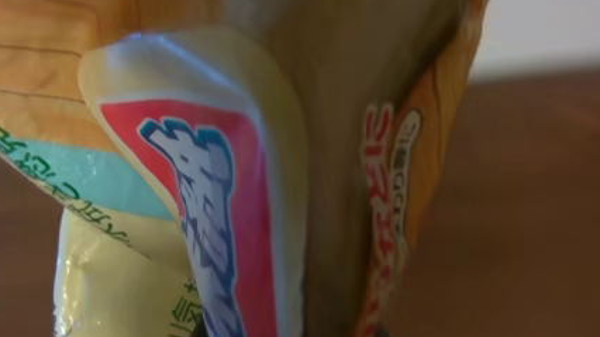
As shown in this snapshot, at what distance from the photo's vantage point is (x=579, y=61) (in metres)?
0.438

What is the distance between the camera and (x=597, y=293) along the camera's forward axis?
0.363m

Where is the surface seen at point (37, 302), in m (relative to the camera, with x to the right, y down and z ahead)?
(-0.172, 0.088, 0.290)

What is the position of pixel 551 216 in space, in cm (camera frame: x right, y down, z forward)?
(20.1, 3.8, 37.9)

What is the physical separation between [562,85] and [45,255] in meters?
0.449

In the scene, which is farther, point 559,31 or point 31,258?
point 559,31

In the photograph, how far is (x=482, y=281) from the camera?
350mm

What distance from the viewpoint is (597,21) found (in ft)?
1.502

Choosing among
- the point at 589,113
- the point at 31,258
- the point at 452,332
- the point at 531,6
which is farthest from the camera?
the point at 531,6

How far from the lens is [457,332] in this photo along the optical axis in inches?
13.17

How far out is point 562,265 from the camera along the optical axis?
0.366 m

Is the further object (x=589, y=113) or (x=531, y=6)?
(x=531, y=6)

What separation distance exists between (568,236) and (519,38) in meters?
0.184

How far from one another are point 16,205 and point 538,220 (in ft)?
1.291

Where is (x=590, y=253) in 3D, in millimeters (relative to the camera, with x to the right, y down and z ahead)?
(228, 66, 374)

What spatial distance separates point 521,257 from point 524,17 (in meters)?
0.232

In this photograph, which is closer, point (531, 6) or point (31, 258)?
point (31, 258)

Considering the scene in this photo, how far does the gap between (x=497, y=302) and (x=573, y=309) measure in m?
0.061

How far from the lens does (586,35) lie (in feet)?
1.474

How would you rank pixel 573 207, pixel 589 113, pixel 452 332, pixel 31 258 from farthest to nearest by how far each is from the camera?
pixel 589 113 > pixel 573 207 > pixel 452 332 > pixel 31 258

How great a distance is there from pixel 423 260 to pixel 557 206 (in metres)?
0.127

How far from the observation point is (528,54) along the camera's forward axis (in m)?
0.430

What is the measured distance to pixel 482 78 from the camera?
0.413m
